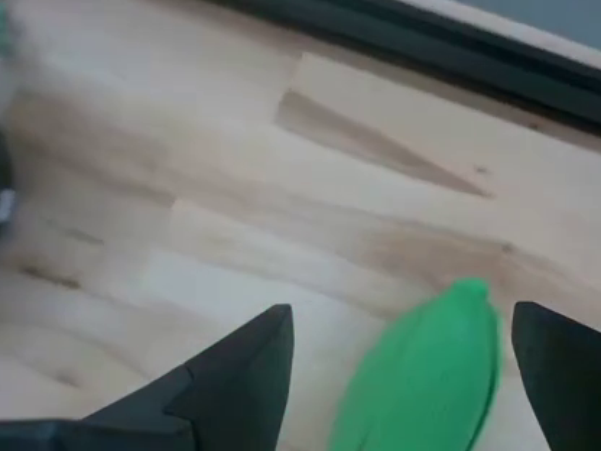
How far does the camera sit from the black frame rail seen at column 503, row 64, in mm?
200mm.
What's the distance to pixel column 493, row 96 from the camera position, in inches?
8.4in.
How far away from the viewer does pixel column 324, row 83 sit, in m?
0.225m.
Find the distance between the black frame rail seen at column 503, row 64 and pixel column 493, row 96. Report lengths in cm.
1.7cm.
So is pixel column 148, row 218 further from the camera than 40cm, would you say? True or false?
False.
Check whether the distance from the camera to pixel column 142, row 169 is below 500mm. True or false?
True.
